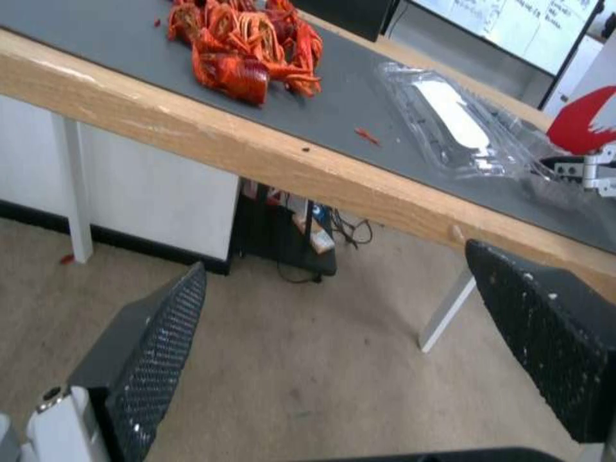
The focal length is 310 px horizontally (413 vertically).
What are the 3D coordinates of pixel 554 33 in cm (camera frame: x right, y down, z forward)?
(196.7, -119.6, 246.5)

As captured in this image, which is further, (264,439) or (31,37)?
(264,439)

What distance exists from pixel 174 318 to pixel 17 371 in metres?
0.970

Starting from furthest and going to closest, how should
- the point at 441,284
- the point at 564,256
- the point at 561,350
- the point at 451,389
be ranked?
the point at 441,284
the point at 451,389
the point at 564,256
the point at 561,350

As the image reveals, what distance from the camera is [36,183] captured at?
3.100 ft

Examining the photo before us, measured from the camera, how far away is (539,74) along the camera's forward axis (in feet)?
9.170

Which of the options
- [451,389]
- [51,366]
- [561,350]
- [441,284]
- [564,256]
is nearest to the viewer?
[561,350]

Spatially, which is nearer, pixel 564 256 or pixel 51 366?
pixel 564 256

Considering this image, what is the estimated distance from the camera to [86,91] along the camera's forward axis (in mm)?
189

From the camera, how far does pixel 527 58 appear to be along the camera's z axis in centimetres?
254.5

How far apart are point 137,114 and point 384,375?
107.8cm

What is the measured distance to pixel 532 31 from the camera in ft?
8.024

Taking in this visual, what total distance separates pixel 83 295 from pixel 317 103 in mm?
966

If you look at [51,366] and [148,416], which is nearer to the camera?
[148,416]

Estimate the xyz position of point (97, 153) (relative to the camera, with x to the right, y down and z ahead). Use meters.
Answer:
(-0.617, -0.179, 0.913)

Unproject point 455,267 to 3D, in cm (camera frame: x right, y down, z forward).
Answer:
(80.4, 13.8, 168.8)

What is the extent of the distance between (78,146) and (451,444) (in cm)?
133.4

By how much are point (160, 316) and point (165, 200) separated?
1.006 metres

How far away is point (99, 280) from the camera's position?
97.4 centimetres

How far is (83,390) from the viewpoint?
6.7cm

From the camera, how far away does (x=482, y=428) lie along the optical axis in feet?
3.661

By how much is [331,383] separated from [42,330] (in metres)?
0.829

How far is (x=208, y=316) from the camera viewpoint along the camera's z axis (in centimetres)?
102.4
